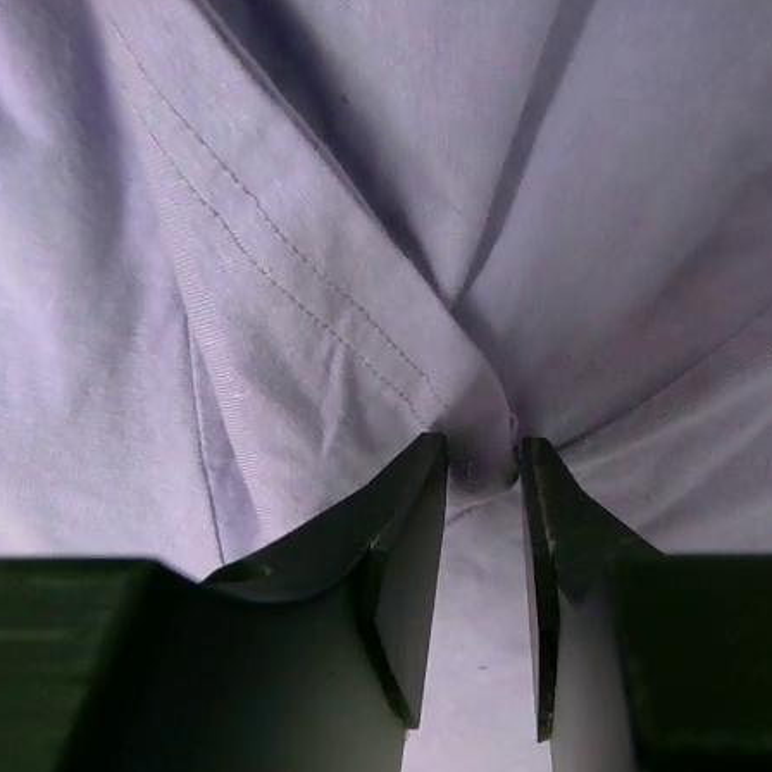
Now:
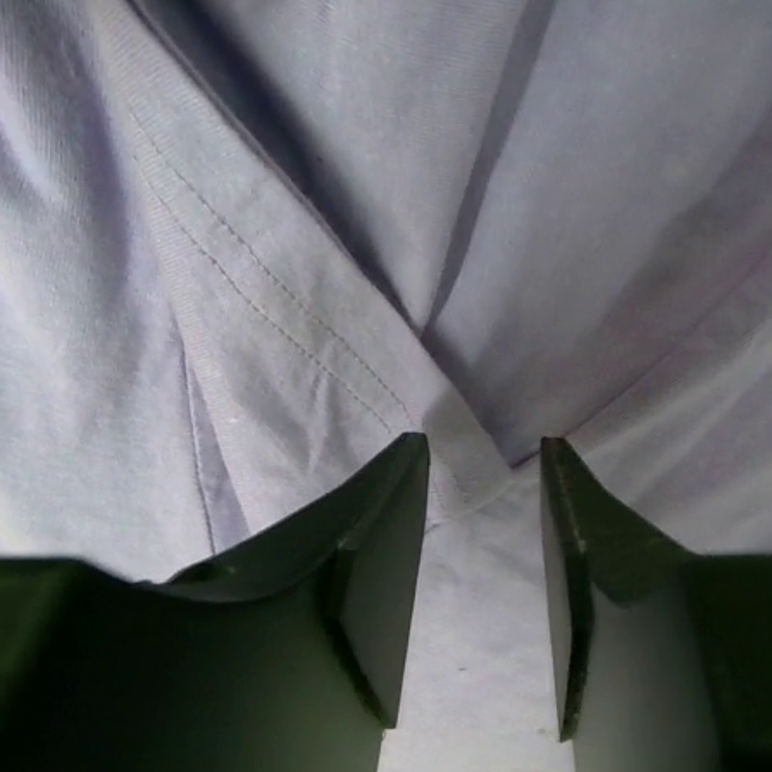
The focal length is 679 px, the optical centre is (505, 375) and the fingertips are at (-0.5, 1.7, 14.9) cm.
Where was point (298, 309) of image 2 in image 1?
[312, 273]
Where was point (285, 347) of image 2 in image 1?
[295, 315]
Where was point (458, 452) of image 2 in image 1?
[486, 437]
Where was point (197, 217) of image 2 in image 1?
[195, 161]
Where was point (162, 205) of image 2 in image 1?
[156, 145]
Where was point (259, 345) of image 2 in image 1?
[266, 312]
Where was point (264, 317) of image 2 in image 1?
[272, 282]
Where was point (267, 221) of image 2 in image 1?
[276, 169]
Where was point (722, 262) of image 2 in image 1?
out of view
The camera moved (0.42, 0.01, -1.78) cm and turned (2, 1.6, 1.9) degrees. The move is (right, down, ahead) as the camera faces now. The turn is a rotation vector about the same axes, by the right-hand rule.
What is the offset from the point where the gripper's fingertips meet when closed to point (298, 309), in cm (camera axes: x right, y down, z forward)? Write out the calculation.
In image 1: (312, 273)
Lens distortion: small
Corrected for the turn = (312, 273) rotated by (-2, -1.6, -1.9) degrees = (289, 303)
Disparity in x = 289 - 298 = -9 px, too small to triangulate
Depth ≈ 13.9 cm
Right of the camera = (x - centre x) × depth / focal length = (298 - 505) × 13.9 / 679 = -4.2 cm
Down from the camera = (y - centre y) × depth / focal length = (309 - 375) × 13.9 / 679 = -1.4 cm
From the fingertips = (right, down, depth) - fingertips = (-4.2, -1.4, 13.9) - (-0.5, 1.7, 14.9) = (-3.7, -3.1, -1.0) cm
Would closing now pinch that exact spot? no
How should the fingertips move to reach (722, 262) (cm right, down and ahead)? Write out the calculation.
In image 1: out of view, so can't triangulate
Depth ≈ 14.6 cm
Right of the camera = (x - centre x) × depth / focal length = (722 - 505) × 14.6 / 679 = 4.7 cm
Down from the camera = (y - centre y) × depth / focal length = (262 - 375) × 14.6 / 679 = -2.4 cm
From the fingertips = (right, down, depth) - fingertips = (4.7, -2.4, 14.6) - (-0.5, 1.7, 14.9) = (5.2, -4.1, -0.3) cm
Would closing now pinch that exact spot? no
